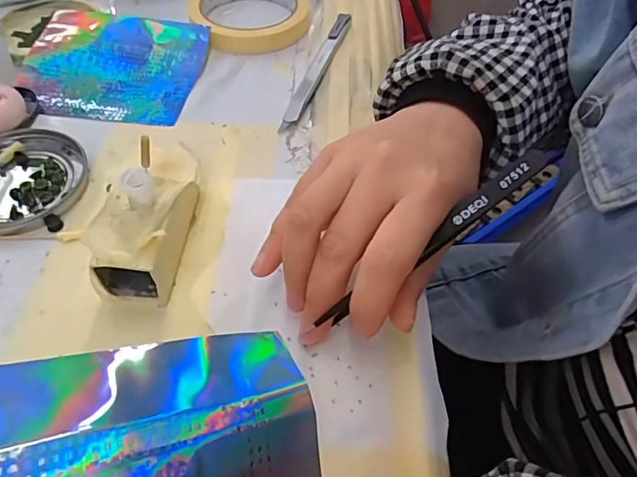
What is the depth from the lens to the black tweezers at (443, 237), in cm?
21.5
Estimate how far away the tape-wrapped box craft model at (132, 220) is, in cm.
24.9
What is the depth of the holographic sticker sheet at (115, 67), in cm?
35.5
